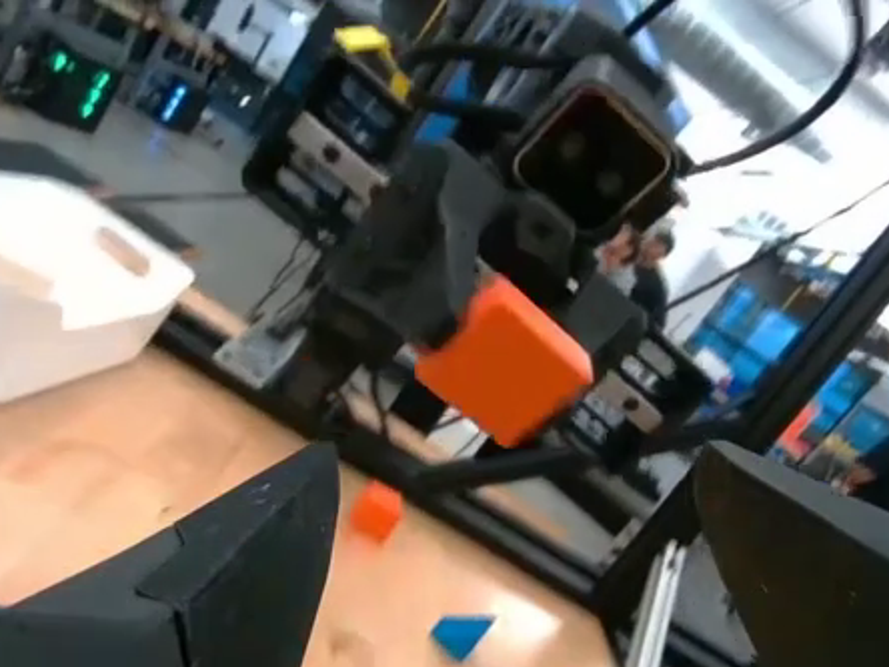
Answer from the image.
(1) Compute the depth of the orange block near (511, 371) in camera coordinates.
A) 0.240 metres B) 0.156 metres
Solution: B) 0.156 metres
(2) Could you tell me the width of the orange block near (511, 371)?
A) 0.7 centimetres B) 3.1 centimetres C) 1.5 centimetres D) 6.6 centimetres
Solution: B) 3.1 centimetres
